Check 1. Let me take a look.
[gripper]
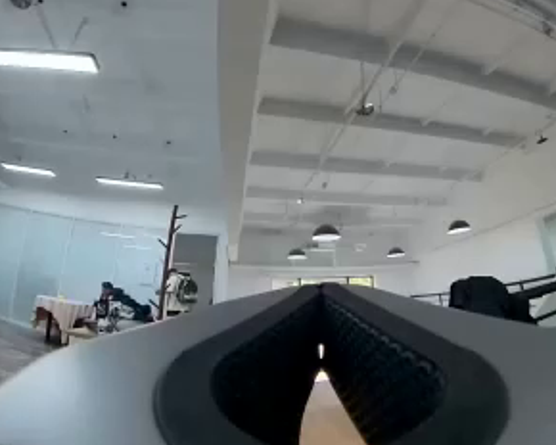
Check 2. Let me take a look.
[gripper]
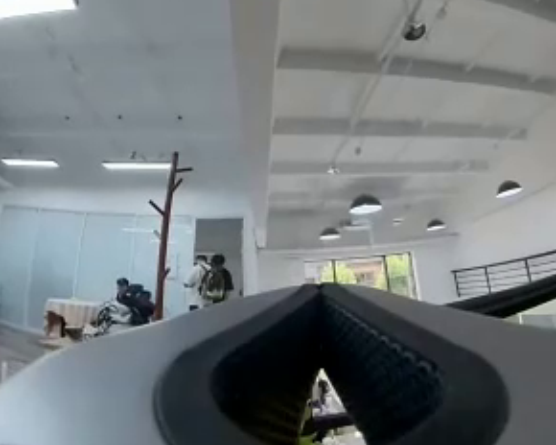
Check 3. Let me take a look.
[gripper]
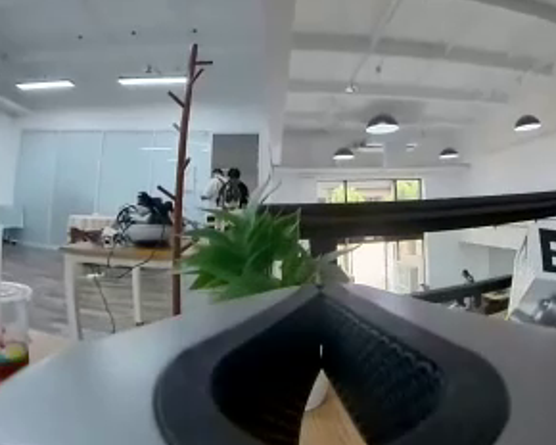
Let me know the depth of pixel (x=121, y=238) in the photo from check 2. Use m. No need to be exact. 5.5
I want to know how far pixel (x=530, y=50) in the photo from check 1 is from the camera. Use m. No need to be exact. 2.4
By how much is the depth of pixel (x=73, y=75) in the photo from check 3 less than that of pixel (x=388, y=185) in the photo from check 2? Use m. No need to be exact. 1.9
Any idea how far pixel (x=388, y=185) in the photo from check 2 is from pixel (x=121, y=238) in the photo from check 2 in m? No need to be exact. 6.1
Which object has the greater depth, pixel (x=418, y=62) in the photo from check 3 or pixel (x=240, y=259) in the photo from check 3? pixel (x=418, y=62) in the photo from check 3
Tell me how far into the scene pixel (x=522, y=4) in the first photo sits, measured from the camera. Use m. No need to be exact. 1.6
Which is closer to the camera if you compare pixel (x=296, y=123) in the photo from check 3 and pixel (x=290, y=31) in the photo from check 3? pixel (x=290, y=31) in the photo from check 3
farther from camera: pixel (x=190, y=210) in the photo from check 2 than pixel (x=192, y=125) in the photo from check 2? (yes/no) Yes
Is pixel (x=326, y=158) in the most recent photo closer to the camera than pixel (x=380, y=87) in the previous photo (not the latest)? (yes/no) No
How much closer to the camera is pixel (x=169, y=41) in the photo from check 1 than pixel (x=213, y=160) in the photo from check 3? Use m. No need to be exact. 2.6
